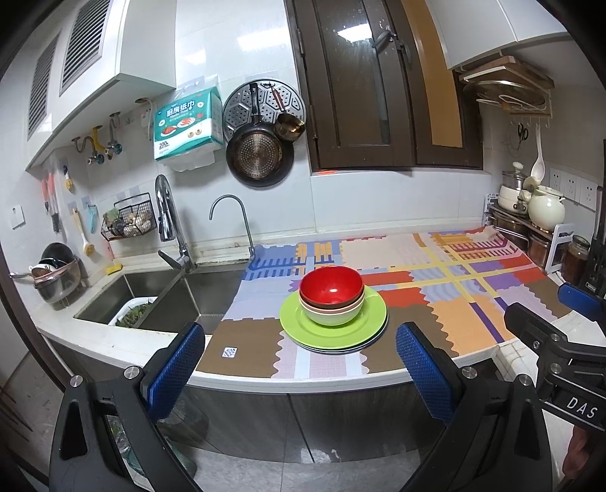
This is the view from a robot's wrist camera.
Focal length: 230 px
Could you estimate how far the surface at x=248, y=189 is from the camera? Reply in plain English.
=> About 0.75 m from the camera.
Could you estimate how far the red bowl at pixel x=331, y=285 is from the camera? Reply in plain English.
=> About 0.45 m from the camera.
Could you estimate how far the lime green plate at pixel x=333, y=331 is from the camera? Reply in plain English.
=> About 0.41 m from the camera.
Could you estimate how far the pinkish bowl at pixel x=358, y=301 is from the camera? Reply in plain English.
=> About 0.39 m from the camera.
